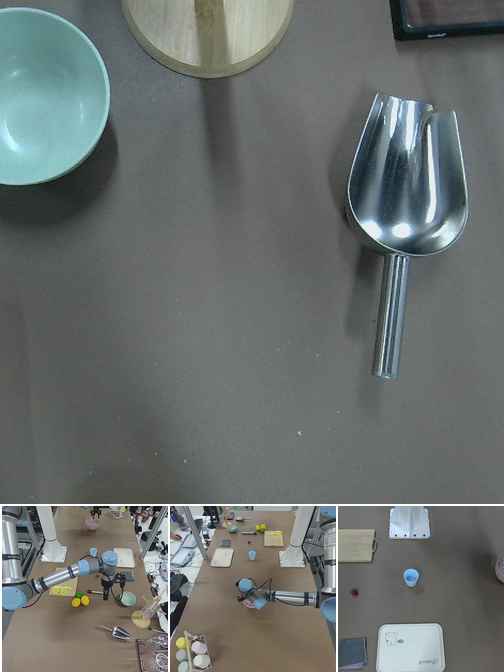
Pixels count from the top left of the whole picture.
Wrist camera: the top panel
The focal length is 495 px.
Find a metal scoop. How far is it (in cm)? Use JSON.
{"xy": [403, 193], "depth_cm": 40.7}
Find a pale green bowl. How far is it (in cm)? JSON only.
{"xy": [17, 96], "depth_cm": 41.5}
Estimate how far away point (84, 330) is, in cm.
41.2
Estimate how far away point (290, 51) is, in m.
0.43
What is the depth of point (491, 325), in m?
0.43
